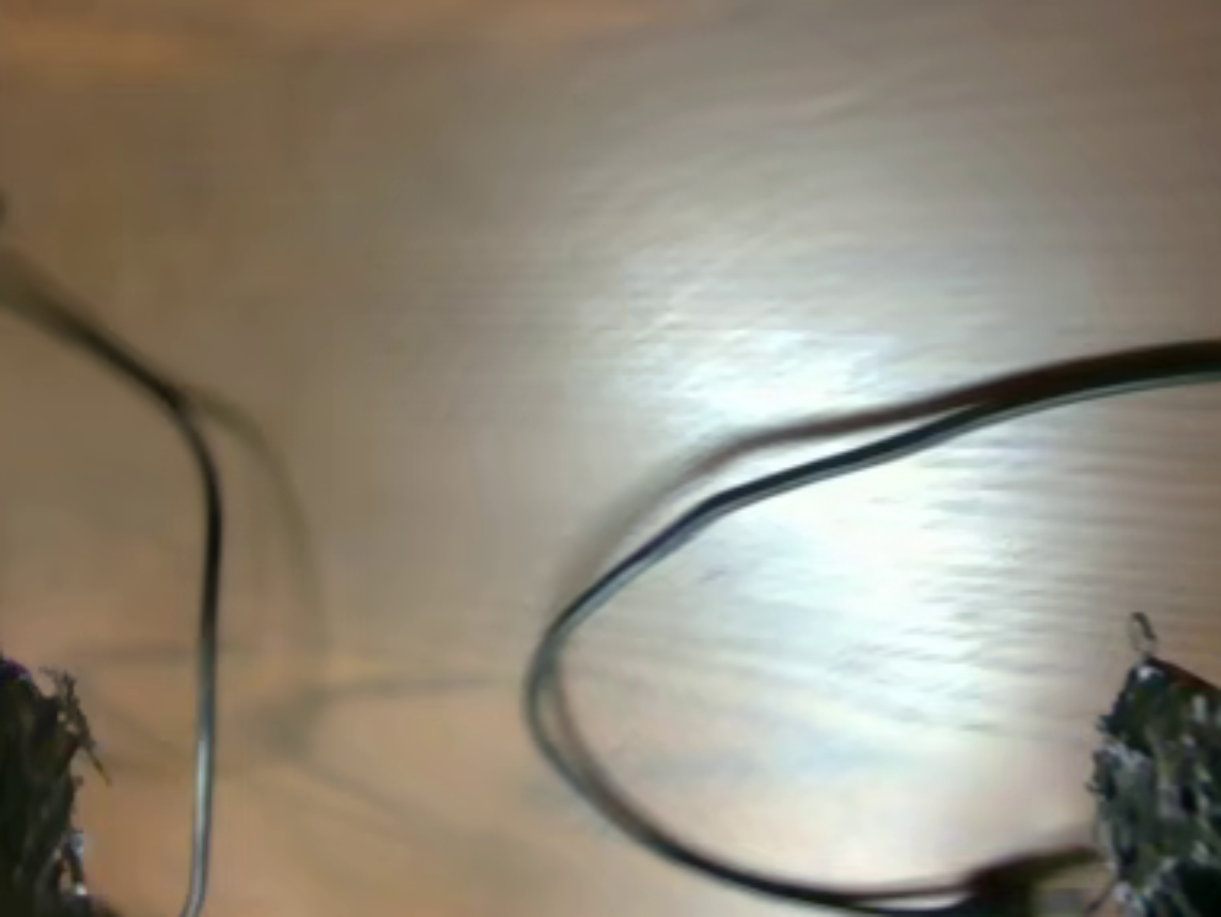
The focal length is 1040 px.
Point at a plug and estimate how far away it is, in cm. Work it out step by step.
Location: (1030, 908)
Opposite edges: (965, 904), (1096, 894)
Apparent span = sqrt((1096 - 965)**2 + (904 - 894)**2) = 131 px
Real span ~ 3.2 cm
Distance = focal length * real span / apparent span = 1040 * 3.2 / 131 = 25.4 cm
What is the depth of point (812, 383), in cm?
21.5
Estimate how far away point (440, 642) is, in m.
0.300
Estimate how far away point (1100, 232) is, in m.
0.180
